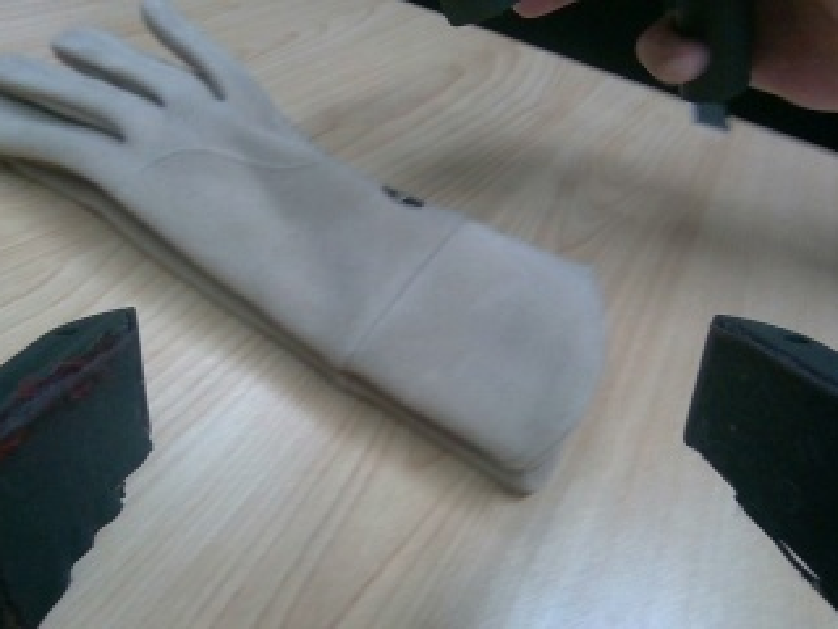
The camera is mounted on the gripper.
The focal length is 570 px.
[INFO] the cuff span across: 6 cm.
